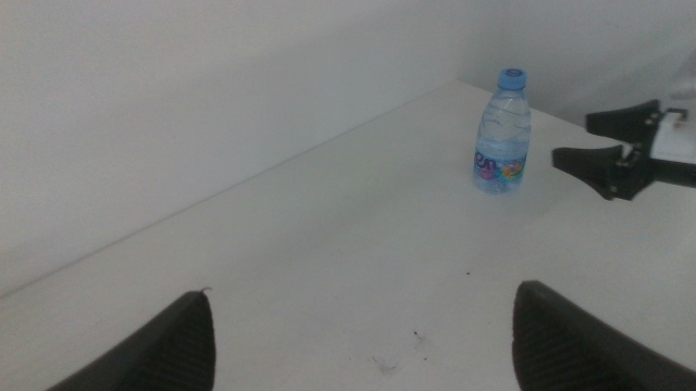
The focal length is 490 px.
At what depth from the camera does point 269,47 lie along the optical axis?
2.171ft

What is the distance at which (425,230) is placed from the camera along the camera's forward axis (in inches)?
24.28

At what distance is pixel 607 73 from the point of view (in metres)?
0.84

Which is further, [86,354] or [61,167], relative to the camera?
[61,167]

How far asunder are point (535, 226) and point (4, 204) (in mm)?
611

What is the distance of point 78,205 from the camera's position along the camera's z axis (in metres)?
0.60

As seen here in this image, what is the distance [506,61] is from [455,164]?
1.367 ft

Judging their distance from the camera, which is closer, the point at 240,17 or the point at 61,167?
the point at 61,167

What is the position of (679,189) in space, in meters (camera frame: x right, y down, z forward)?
(0.422, -0.009, 0.632)

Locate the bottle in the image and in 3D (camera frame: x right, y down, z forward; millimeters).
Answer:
(500,137), at (183, -71, 594)

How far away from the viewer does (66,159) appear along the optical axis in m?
0.57

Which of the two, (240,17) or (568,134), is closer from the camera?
(240,17)

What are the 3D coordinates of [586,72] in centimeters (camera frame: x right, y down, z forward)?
(42.1, -22.0, 87.8)

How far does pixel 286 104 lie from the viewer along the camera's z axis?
2.389 feet

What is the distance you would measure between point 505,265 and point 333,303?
0.651ft

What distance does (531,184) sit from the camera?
66.3cm

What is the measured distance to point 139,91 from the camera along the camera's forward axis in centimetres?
58.2

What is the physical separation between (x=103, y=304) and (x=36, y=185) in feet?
0.51
